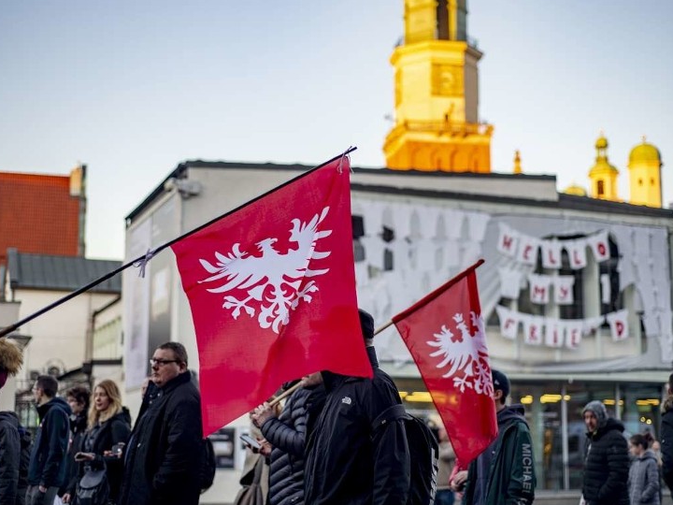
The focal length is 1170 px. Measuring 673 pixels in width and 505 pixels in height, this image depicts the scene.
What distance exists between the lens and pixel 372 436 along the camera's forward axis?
6243mm

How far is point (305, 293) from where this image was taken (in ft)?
21.0

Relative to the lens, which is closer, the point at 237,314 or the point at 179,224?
the point at 237,314

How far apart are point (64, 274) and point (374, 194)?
110 ft

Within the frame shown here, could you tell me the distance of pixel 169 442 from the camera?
8.24m

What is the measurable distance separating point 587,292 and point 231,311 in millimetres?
30716

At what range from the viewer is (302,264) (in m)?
6.46

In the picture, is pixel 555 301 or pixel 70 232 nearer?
pixel 555 301

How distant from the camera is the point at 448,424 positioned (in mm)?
8401

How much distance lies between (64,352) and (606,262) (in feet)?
103

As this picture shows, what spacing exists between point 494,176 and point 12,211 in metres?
46.9

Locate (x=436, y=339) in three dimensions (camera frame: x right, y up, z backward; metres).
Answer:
(0.73, -0.64, -8.63)

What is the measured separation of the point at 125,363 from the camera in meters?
38.8

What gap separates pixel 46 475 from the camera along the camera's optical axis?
38.1ft

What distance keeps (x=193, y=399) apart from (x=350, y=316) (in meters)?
2.51

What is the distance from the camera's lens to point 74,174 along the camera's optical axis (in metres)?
77.6

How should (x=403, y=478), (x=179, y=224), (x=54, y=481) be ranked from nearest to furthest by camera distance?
(x=403, y=478)
(x=54, y=481)
(x=179, y=224)

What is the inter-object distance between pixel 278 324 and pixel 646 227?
106 feet

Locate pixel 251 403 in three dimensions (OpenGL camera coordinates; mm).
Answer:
(-449, -802, -6233)

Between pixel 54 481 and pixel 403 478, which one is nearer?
pixel 403 478

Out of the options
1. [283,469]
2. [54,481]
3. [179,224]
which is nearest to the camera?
[283,469]

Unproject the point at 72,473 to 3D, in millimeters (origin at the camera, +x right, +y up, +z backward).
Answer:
(-2643, -2212, -11734)

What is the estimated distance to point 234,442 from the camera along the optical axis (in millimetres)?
30632
